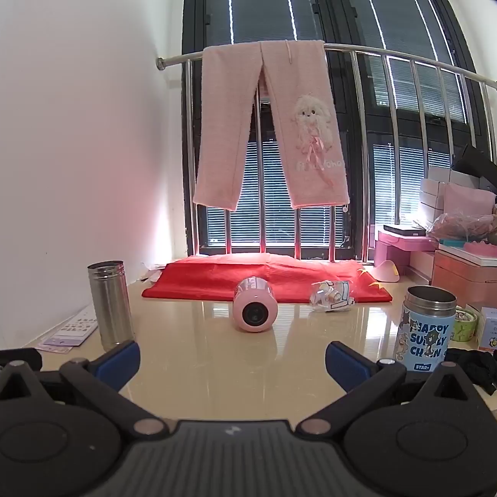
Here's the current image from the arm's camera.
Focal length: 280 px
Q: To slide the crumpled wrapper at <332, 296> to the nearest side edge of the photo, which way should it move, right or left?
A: right
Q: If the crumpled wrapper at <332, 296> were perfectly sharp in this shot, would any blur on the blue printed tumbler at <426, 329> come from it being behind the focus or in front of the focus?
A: in front of the focus
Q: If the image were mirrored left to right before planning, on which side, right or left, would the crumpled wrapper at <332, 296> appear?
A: left
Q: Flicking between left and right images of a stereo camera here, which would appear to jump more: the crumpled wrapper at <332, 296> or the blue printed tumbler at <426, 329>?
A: the blue printed tumbler
